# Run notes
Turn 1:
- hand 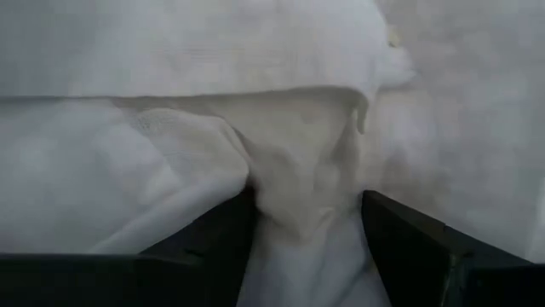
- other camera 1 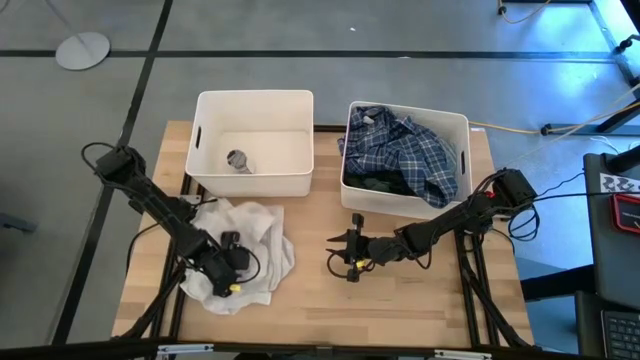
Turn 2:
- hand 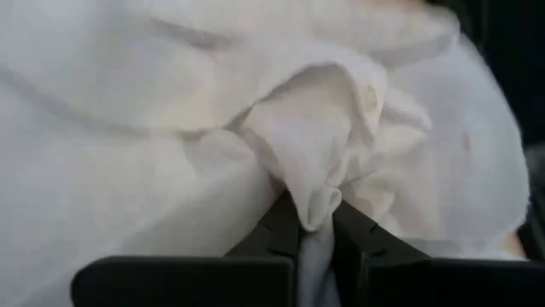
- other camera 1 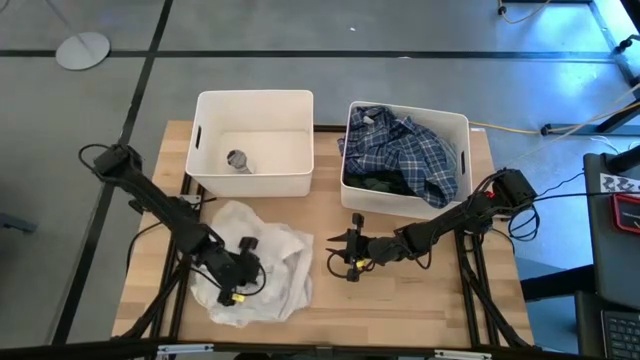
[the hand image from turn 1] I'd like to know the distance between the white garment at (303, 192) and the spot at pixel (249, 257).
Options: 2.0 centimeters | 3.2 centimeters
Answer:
3.2 centimeters
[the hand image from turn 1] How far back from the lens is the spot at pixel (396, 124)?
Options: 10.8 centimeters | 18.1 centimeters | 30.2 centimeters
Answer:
10.8 centimeters
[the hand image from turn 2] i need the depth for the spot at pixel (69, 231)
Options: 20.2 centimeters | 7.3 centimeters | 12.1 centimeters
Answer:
12.1 centimeters
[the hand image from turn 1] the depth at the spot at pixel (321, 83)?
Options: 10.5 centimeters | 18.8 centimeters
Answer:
10.5 centimeters
